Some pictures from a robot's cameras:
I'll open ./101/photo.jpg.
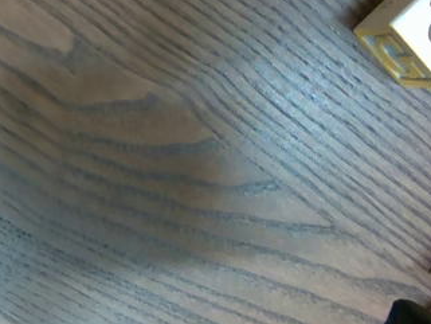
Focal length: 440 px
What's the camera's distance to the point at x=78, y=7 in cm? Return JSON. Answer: {"result_cm": 16.4}
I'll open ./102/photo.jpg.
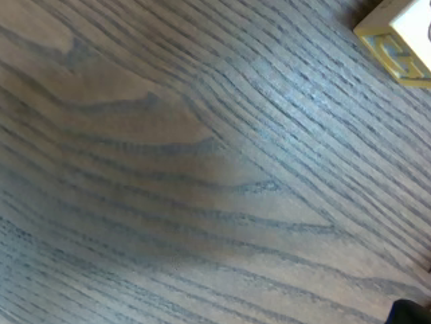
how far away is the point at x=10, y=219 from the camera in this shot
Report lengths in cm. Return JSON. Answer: {"result_cm": 17.8}
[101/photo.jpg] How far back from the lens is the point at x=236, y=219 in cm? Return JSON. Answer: {"result_cm": 19.0}
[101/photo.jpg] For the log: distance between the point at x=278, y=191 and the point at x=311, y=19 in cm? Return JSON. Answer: {"result_cm": 7.0}
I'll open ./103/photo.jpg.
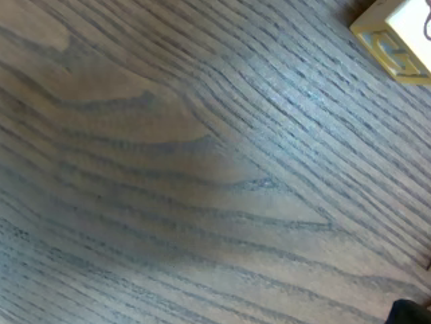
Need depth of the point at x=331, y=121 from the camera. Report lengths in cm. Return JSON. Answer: {"result_cm": 18.7}
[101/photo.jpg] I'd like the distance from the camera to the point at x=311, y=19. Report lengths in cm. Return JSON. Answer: {"result_cm": 17.7}
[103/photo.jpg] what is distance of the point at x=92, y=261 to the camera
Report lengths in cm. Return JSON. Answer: {"result_cm": 18.6}
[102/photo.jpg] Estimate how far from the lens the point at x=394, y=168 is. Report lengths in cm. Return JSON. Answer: {"result_cm": 19.4}
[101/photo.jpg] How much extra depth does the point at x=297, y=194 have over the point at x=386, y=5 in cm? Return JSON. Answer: {"result_cm": 2.5}
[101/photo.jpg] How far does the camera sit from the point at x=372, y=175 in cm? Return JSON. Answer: {"result_cm": 19.3}
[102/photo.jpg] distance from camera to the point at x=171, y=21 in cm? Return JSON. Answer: {"result_cm": 17.0}
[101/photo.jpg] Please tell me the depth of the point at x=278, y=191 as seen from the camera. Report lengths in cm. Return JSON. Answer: {"result_cm": 19.0}
